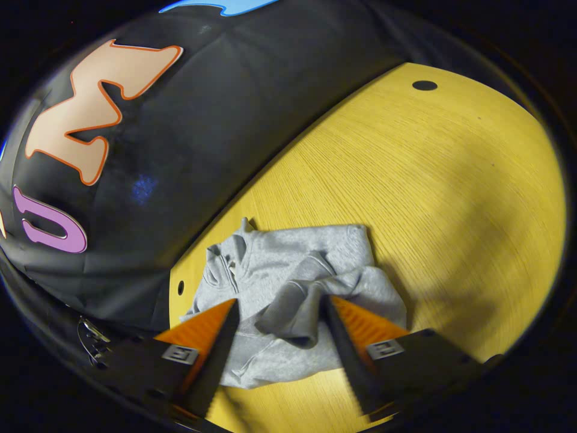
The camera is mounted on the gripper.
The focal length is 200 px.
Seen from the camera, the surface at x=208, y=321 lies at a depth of ninety-five millimetres.
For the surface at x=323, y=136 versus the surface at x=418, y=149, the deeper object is the surface at x=323, y=136.
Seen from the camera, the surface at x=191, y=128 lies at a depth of two hundred eighty-two millimetres.
